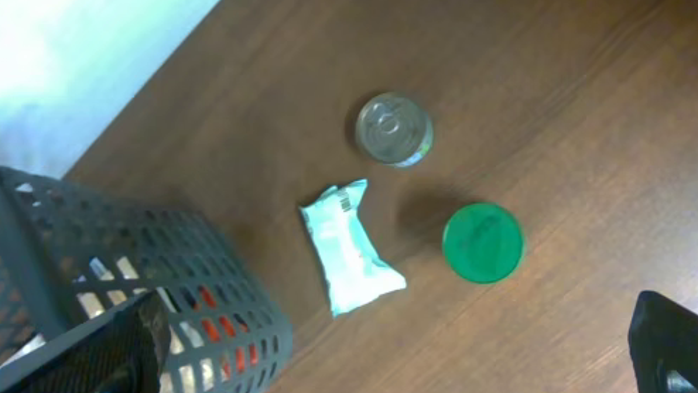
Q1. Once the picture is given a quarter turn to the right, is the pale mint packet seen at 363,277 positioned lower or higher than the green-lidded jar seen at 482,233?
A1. higher

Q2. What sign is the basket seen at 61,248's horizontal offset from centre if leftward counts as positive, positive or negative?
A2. positive

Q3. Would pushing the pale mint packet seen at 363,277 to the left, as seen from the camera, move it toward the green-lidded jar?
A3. no

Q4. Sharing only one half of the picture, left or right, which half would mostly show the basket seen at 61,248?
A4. left

